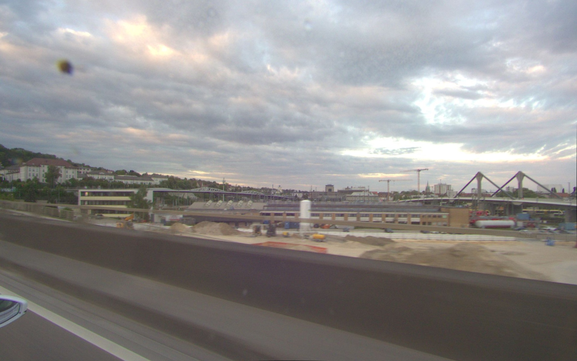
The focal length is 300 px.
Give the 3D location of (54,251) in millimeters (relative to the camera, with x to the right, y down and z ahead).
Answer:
(-4812, 1300, 6049)

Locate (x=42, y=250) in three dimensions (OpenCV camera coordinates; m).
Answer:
(-5.31, 1.33, 6.35)

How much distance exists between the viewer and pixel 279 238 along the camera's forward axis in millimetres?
71596

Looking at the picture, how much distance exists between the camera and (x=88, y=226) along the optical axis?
5701 millimetres

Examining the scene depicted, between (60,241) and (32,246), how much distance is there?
4.15 ft

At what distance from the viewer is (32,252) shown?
6.16 m

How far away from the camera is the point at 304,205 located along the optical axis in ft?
246

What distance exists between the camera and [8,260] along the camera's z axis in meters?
5.65

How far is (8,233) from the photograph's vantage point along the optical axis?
7659mm

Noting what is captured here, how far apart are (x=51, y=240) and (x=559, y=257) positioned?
79200mm

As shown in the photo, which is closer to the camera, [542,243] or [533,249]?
[533,249]

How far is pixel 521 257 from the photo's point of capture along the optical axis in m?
54.2

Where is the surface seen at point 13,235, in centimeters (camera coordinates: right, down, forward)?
(-691, 118, 740)

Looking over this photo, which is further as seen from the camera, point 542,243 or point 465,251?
point 542,243

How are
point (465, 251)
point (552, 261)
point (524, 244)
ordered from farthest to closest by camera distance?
point (524, 244) → point (552, 261) → point (465, 251)

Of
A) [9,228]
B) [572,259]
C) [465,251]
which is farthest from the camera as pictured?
[572,259]

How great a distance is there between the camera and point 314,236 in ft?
223

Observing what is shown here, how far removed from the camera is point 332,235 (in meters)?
74.7

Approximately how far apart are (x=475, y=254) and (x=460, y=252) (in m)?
1.75

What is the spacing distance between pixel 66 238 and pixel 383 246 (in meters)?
74.0

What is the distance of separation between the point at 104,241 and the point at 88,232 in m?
0.66

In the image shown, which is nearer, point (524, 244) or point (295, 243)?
point (295, 243)

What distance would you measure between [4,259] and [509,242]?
3930 inches
